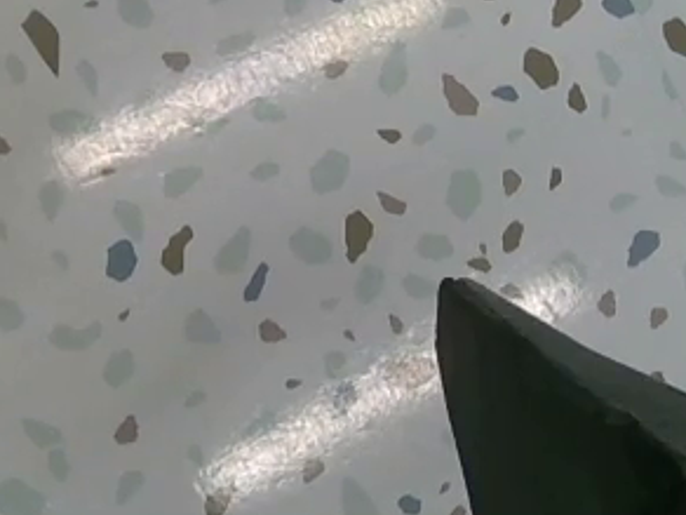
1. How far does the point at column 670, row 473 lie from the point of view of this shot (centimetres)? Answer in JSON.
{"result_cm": 8}
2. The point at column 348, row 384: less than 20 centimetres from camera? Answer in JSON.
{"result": false}
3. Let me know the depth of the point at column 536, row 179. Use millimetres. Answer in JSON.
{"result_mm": 402}
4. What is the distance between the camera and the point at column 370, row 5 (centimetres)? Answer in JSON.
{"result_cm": 38}
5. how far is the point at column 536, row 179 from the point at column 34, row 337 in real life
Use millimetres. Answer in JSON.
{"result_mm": 217}
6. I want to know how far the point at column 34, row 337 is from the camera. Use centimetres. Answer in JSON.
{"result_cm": 34}
